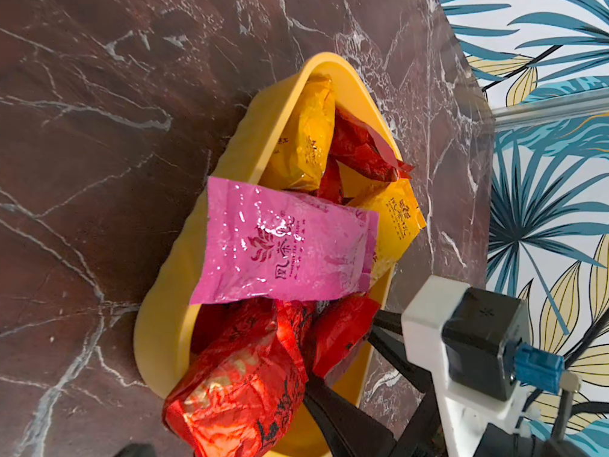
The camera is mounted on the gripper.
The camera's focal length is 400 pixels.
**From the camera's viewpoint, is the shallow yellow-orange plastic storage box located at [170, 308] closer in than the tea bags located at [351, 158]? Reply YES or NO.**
YES

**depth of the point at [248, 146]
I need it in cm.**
The camera is 24cm from the point at [248, 146].

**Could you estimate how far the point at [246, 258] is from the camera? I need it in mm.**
189mm from the camera.

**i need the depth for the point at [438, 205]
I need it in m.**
That's 0.59m.

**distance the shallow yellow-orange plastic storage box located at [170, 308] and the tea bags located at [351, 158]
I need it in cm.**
It's about 17cm.

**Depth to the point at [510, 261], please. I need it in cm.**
Estimated at 82cm.

